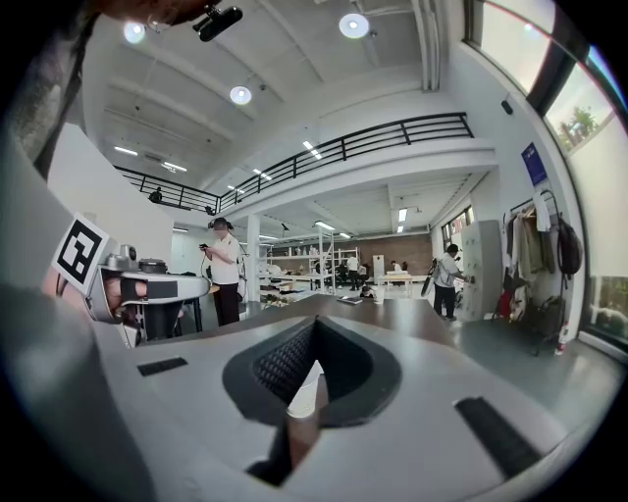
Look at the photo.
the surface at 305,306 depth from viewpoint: 0.84 m
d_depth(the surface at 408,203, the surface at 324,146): 0.67 m
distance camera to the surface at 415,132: 2.05 m
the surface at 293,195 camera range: 3.16 m
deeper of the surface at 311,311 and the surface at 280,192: the surface at 280,192
